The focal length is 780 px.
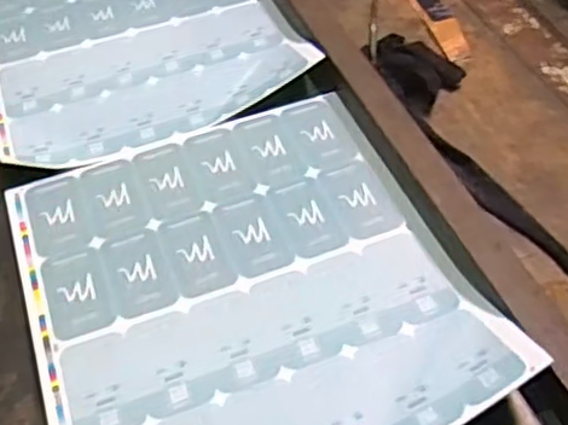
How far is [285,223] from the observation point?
74.9cm

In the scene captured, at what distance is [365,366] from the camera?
64.8 cm

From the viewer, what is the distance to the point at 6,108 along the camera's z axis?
0.854 meters

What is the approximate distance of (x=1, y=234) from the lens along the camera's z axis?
751mm

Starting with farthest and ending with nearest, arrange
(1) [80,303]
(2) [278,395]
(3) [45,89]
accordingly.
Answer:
(3) [45,89], (1) [80,303], (2) [278,395]

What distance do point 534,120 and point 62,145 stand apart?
0.504m

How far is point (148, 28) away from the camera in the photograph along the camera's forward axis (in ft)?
3.101

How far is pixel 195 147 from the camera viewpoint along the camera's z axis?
0.809 m

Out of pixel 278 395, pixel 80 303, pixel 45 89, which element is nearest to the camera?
pixel 278 395

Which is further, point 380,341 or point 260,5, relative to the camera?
point 260,5

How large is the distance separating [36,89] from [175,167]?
21.0cm

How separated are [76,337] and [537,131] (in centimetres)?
50.4

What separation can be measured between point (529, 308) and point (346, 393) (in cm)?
16.1

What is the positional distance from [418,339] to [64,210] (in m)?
0.353

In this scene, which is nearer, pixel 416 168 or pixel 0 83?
pixel 416 168

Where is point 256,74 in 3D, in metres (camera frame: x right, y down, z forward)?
(-0.031, -0.155, 0.860)

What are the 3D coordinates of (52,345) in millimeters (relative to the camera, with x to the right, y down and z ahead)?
(-192, 108, 664)

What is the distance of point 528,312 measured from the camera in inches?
25.32

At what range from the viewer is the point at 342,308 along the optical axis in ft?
2.254

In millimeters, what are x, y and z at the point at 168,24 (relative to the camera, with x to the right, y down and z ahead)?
(-144, -233, 947)

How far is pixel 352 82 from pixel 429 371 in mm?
327

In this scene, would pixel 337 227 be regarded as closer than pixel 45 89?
Yes

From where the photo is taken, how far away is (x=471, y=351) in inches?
25.03
